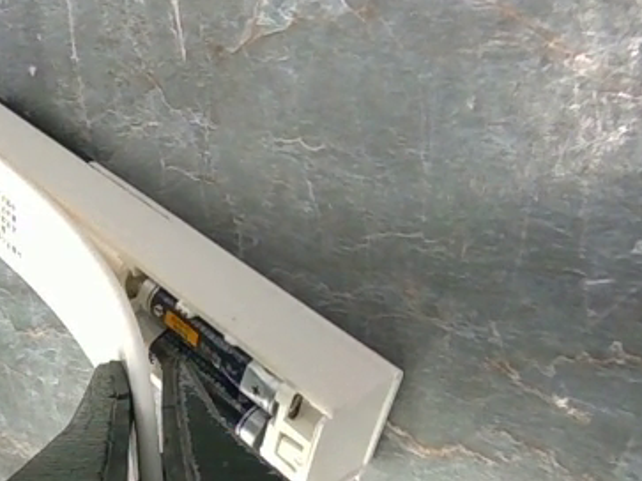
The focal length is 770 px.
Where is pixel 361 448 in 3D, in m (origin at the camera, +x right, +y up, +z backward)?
(0.008, -0.041, -0.155)

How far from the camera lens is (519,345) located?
13.6 centimetres

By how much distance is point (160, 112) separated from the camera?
0.585 ft

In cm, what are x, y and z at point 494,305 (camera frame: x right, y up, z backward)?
(2.8, -1.1, -13.7)

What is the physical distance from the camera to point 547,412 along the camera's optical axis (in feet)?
0.446

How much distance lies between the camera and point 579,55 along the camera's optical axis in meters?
0.118

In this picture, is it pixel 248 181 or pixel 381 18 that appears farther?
pixel 248 181

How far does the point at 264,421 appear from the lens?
146mm

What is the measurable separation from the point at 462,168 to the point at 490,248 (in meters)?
0.014

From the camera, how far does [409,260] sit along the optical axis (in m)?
0.145

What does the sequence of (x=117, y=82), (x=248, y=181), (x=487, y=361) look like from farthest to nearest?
1. (x=117, y=82)
2. (x=248, y=181)
3. (x=487, y=361)

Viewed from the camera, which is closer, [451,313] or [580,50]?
[580,50]

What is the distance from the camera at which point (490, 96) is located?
0.418ft

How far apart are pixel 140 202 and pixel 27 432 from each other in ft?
0.493

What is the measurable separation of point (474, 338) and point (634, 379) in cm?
2.6

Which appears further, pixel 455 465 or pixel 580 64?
pixel 455 465

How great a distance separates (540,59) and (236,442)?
0.071 meters

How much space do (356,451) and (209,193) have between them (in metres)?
0.065

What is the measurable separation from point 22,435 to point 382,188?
212 mm

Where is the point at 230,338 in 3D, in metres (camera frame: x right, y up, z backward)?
(-0.018, -0.019, -0.148)

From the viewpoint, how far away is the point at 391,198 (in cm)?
14.4

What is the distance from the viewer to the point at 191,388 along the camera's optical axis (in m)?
0.120

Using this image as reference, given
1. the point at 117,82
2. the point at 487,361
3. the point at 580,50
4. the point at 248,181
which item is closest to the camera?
the point at 580,50
